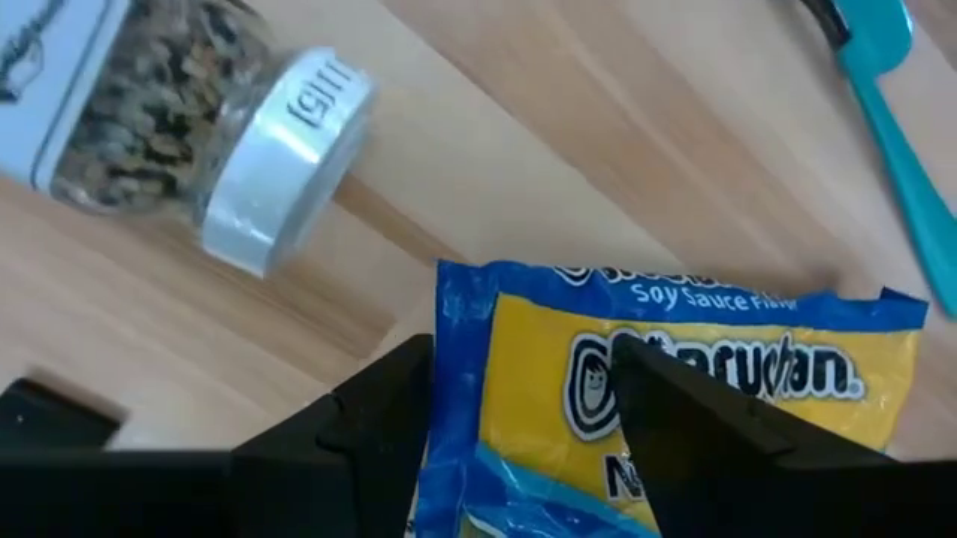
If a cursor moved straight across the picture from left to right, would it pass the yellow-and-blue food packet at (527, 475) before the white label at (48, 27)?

no

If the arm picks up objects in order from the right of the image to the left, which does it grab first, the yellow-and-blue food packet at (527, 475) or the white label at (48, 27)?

the yellow-and-blue food packet

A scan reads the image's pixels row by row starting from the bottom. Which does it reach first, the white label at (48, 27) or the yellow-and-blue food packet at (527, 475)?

the yellow-and-blue food packet

